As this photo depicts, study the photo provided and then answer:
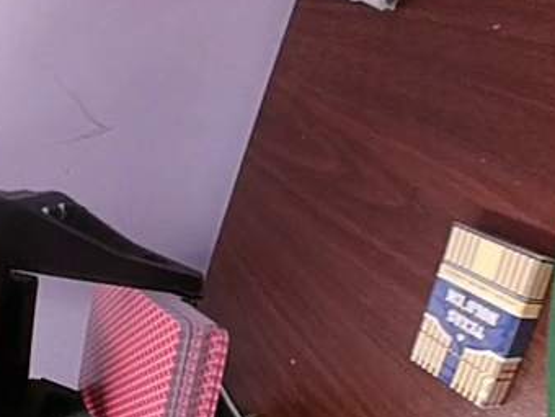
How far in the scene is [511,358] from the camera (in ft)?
0.917

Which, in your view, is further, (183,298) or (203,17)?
(203,17)

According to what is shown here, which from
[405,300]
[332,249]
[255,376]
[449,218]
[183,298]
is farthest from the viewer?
[255,376]

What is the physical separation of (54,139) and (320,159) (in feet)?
0.970

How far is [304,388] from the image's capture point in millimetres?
454

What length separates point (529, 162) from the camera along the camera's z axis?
302 mm

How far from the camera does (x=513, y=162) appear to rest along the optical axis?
312mm

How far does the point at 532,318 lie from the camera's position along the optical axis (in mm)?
279

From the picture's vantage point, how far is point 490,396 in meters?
0.282

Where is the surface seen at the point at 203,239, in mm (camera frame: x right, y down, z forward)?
(-94, 39, 699)

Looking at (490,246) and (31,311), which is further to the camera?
(490,246)

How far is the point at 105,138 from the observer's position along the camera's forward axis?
593 mm

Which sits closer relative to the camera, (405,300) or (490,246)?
(490,246)

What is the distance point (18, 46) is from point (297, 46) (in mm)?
287

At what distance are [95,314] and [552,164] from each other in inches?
9.93

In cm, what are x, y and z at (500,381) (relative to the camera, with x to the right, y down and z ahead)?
(12.5, 9.5, 28.1)

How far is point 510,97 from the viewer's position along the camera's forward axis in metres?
0.320

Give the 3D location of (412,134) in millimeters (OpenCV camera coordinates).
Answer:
(97, -53, 391)

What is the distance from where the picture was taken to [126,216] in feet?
2.113

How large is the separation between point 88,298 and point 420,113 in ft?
1.569

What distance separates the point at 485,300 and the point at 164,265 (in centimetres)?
18.7

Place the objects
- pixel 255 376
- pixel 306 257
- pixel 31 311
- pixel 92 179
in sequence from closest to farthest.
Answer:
pixel 31 311 → pixel 306 257 → pixel 255 376 → pixel 92 179

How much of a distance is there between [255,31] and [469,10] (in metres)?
0.304
